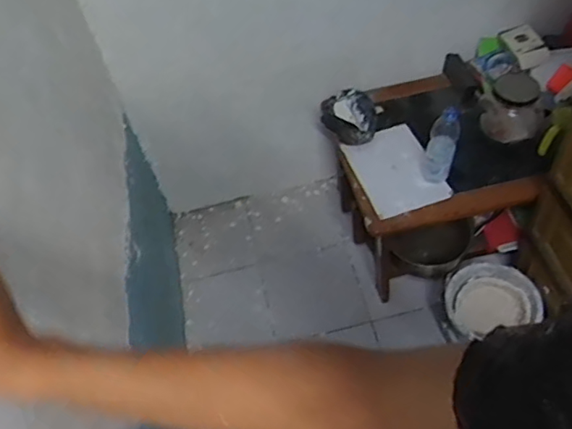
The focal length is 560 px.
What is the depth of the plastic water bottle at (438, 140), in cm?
141.7
